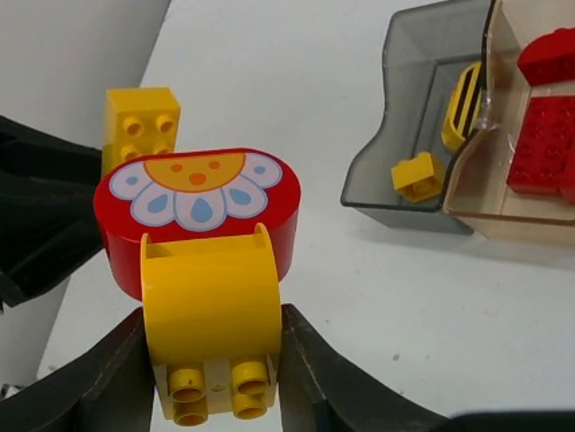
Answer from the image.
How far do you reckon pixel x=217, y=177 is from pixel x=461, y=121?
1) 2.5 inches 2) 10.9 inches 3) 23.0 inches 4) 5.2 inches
2

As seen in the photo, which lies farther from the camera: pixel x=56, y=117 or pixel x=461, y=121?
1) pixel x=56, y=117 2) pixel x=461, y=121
1

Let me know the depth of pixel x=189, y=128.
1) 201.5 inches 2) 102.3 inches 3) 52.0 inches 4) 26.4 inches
4

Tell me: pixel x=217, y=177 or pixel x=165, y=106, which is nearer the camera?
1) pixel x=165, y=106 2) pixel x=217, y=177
2

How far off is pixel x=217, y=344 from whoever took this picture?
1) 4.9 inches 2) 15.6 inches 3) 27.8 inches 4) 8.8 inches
1

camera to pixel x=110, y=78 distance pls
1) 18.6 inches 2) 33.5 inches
2

